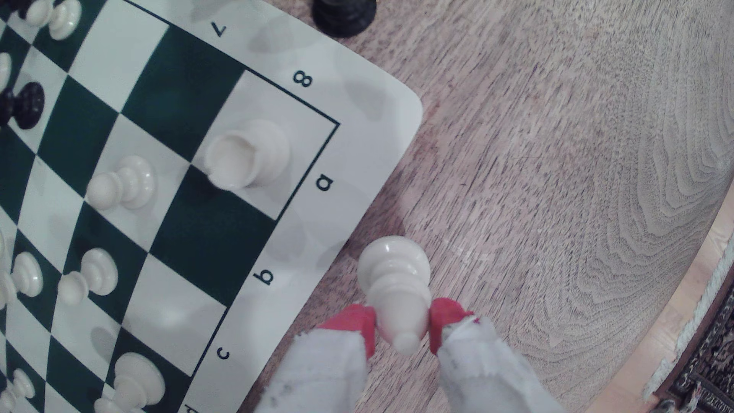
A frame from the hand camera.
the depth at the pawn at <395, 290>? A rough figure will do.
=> 11 centimeters
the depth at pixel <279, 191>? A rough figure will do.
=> 15 centimeters
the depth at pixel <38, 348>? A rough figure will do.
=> 16 centimeters
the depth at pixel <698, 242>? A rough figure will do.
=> 16 centimeters
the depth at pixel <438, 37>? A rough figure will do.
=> 14 centimeters
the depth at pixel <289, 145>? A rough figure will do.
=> 15 centimeters
